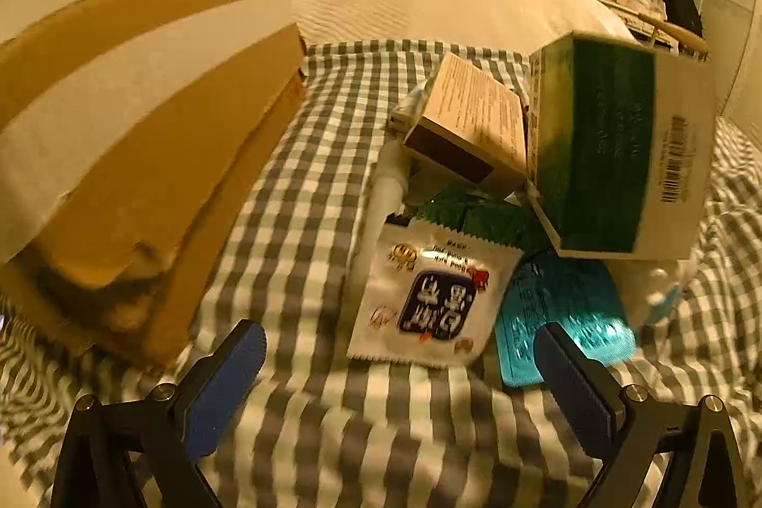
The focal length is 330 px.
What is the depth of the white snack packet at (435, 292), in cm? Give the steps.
True span ~ 5.4 cm
Edges: (414, 362), (454, 231)
Span in pixels = sqrt((454 - 414)**2 + (362 - 231)**2) = 137 px
Depth = focal length * true span / span in pixels = 330 * 5.4 / 137 = 13.0 cm
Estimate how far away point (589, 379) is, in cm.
6.7
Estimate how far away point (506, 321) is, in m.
0.13
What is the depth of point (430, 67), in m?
0.30
